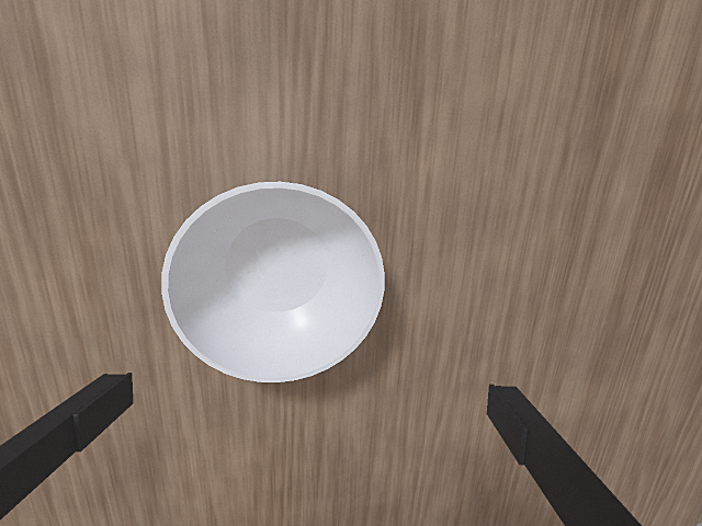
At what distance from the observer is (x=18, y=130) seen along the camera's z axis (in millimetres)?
200

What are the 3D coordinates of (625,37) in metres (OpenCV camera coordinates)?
(0.159, -0.131, 0.237)

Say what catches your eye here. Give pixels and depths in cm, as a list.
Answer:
- bowl (272, 282): 24.7 cm

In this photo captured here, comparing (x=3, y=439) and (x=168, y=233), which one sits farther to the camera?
(x=3, y=439)

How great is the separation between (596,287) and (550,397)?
97 millimetres

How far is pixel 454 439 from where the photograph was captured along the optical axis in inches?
12.85

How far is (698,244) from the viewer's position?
300 millimetres

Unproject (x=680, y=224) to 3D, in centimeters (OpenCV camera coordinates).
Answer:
(23.5, -2.8, 29.1)

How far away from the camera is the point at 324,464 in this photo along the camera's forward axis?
1.020ft

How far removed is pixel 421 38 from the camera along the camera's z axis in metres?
0.218

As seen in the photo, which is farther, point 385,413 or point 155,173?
point 385,413

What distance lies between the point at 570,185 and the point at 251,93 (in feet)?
0.671

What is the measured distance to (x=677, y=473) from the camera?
396mm

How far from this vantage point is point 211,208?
0.195 meters

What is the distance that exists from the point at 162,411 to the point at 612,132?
1.117 ft

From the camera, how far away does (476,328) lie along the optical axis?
29.1cm

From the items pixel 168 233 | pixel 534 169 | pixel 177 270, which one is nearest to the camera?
pixel 177 270

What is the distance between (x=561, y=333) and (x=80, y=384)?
330mm
